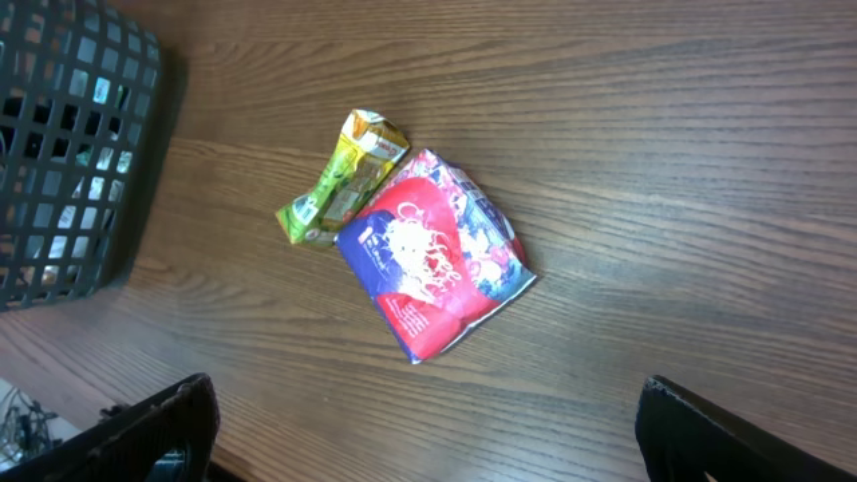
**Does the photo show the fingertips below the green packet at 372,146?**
Yes

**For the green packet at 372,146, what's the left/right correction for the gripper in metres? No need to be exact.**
Left by 0.05 m

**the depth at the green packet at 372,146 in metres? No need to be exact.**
Roughly 0.38 m

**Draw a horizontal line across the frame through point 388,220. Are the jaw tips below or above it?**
Below

